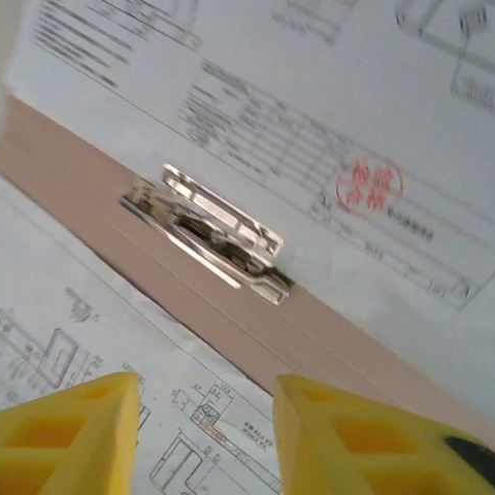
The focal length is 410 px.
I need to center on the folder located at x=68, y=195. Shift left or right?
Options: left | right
left
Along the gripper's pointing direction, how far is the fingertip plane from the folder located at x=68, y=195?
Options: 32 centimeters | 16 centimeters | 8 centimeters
16 centimeters
